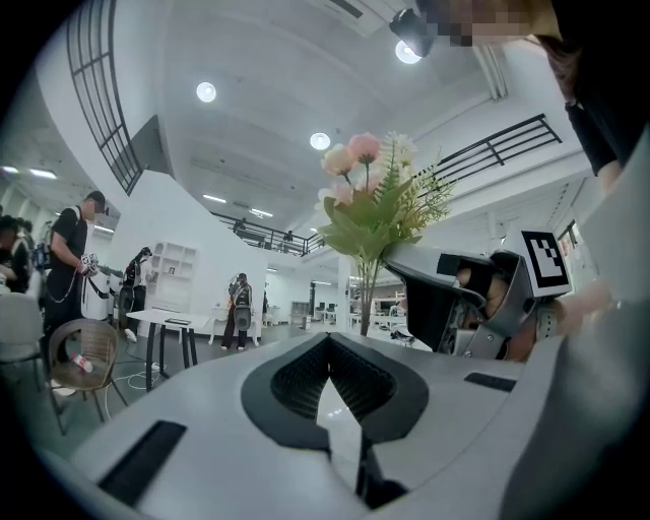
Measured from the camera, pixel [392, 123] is 281 centimetres away.
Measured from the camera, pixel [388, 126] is 291 centimetres away.
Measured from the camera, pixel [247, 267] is 322 centimetres away.
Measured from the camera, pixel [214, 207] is 507 centimetres away.
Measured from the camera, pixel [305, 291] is 579 centimetres away.
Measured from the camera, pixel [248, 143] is 347 centimetres away.
